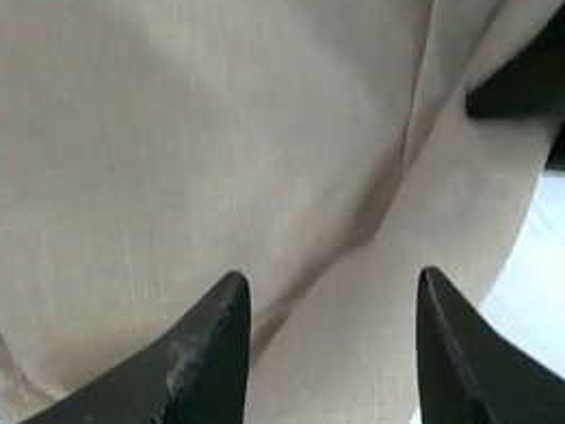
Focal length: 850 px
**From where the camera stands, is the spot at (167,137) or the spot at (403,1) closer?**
the spot at (167,137)

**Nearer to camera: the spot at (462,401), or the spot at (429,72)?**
the spot at (462,401)

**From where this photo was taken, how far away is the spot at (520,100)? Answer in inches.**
9.4 inches

